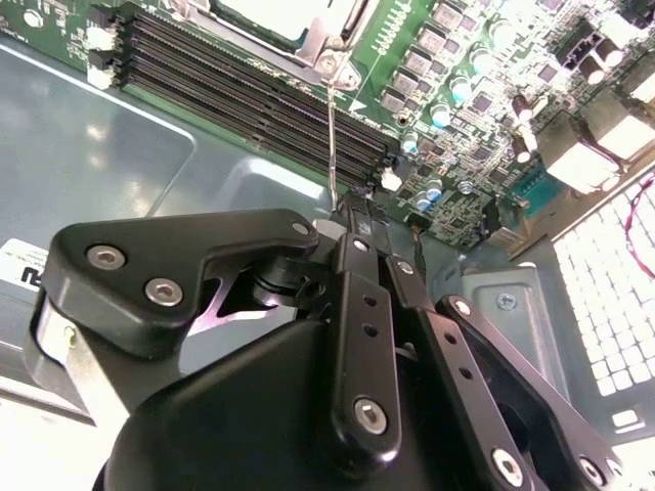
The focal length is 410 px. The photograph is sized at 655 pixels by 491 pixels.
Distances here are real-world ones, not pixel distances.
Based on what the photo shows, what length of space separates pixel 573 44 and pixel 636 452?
0.146 metres

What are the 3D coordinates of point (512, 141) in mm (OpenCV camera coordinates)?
(91, -50, 196)

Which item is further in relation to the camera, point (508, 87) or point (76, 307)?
point (508, 87)

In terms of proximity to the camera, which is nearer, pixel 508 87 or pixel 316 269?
pixel 316 269

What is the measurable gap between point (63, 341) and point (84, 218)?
10.7 centimetres

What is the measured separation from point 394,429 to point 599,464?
4.8cm

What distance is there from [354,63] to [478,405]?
156 mm

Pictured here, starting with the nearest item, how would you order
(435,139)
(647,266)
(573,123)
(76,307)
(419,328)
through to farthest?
1. (76,307)
2. (419,328)
3. (647,266)
4. (573,123)
5. (435,139)

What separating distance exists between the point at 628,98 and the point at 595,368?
107mm

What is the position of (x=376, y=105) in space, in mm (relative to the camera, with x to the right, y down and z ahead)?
(24, -66, 195)

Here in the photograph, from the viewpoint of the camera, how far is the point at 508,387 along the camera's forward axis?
97 mm

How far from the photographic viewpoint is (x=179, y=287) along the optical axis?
7.4 cm

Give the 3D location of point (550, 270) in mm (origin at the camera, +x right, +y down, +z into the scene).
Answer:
(103, 12, 185)

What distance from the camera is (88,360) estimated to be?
0.068 m

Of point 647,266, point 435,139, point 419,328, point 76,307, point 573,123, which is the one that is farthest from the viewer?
point 435,139

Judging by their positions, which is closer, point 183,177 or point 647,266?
point 647,266

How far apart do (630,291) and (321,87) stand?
0.152 metres

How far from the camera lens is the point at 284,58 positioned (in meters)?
0.183

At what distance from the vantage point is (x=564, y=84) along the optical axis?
0.570 ft

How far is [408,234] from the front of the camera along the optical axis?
0.242 meters

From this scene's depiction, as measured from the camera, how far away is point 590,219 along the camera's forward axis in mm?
175

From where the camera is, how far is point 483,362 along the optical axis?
0.343 ft

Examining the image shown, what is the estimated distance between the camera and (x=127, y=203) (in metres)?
0.175
